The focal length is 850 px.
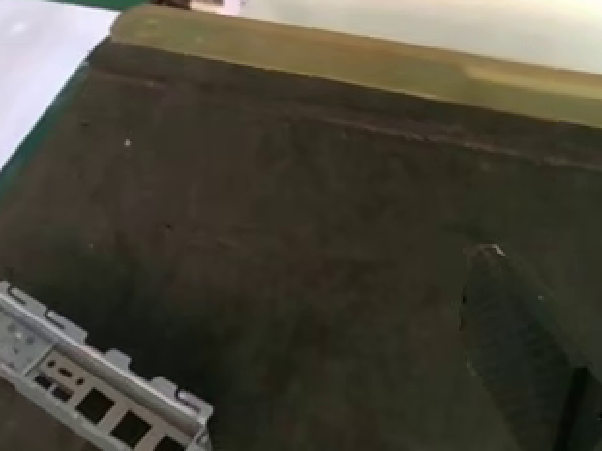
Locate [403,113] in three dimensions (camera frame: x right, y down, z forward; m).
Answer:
(0.053, -0.062, 0.480)

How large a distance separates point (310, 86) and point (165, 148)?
9.2cm

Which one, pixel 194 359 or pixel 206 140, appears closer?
pixel 194 359

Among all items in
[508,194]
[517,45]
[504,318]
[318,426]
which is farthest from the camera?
[517,45]

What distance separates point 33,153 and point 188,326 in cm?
16.0

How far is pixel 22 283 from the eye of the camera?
1.355ft

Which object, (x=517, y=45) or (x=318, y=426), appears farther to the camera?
(x=517, y=45)

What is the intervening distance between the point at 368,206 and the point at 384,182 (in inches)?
0.68

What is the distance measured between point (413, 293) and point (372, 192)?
6.5cm

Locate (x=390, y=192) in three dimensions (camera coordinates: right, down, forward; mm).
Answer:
(42, -17, 441)

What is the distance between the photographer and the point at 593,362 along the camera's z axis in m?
0.126

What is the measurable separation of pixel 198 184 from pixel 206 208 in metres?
0.018

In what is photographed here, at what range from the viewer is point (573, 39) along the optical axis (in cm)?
58.2

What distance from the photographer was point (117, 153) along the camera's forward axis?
47.1cm

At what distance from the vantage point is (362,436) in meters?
0.355

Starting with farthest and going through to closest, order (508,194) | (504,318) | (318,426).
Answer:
(508,194) > (318,426) > (504,318)

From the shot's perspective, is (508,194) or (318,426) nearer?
(318,426)

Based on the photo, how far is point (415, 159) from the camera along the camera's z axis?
0.456 m

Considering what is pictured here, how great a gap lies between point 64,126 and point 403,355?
0.243 meters

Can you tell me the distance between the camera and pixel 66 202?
44.9 centimetres

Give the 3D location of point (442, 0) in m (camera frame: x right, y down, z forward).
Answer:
(0.094, -0.156, 0.615)

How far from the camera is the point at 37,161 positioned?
1.548 feet

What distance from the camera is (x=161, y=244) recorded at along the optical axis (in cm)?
42.4
